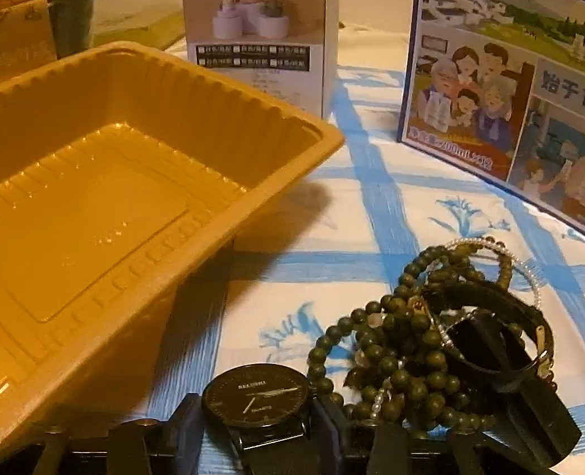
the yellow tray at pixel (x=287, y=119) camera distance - 279 millimeters.
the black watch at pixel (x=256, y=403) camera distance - 131 millimeters.
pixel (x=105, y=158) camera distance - 291 millimeters.
